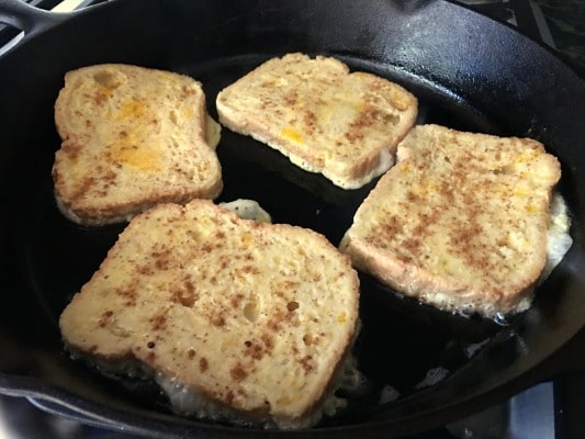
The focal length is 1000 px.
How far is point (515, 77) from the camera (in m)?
0.59
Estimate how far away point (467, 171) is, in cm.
54.4
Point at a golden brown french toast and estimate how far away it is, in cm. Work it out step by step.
Position in the image: (132, 143)
Opposite edges: (55, 158), (217, 125)
Apparent span = √((217 − 55)² + (158 − 125)²) = 165 px
Actual span ≈ 9.2 cm
Depth = focal length × actual span / apparent span = 1000 × 9.2 / 165 = 55.8 cm
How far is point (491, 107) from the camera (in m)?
0.60
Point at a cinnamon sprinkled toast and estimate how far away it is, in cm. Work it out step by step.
Position in the image: (223, 314)
Opposite edges: (85, 285), (350, 340)
Apparent span = √((350 − 85)² + (340 − 285)²) = 271 px
Actual span ≈ 12.8 cm
Depth = focal length × actual span / apparent span = 1000 × 12.8 / 271 = 47.2 cm
